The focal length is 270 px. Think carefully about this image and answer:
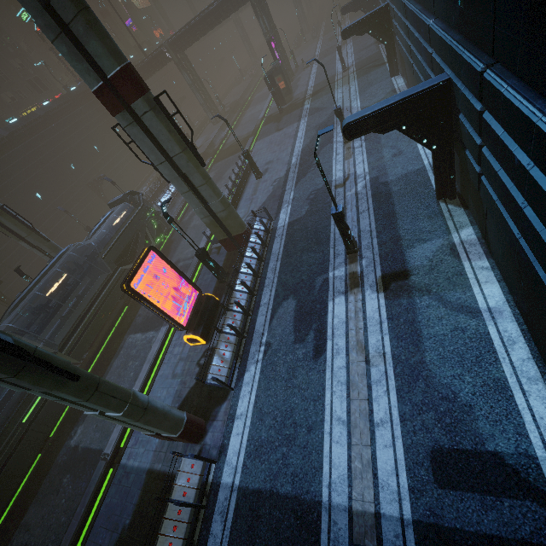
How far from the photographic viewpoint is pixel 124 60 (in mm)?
10734

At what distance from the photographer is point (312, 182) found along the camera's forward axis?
1870cm

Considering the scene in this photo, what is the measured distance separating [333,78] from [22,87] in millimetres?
47938

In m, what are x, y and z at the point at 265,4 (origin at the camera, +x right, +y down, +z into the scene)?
(-0.95, -35.10, 35.72)

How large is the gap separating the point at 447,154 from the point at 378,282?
560 centimetres

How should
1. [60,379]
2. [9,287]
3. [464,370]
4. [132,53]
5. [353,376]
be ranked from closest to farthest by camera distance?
[60,379]
[464,370]
[353,376]
[9,287]
[132,53]

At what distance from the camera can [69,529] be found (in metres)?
11.0

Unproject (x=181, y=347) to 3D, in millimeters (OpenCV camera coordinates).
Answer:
(-4795, 3903, 14273)

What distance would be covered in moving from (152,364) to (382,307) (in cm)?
1248

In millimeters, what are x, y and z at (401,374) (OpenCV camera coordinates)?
(4016, 3189, 8539)

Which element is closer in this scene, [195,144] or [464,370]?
[464,370]

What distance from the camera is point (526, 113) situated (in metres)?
4.84

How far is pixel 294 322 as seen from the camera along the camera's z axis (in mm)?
11797

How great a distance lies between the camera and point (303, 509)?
756 centimetres

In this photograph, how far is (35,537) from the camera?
40.8 ft

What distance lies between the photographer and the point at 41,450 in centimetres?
1563

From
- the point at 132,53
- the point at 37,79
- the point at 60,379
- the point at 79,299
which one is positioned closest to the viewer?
the point at 60,379

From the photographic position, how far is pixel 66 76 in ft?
176

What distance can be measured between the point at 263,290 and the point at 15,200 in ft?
111

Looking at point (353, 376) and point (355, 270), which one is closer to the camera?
point (353, 376)

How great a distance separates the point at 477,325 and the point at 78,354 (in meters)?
20.6

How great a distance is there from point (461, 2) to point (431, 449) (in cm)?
1175

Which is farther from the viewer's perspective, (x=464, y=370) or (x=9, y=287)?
(x=9, y=287)
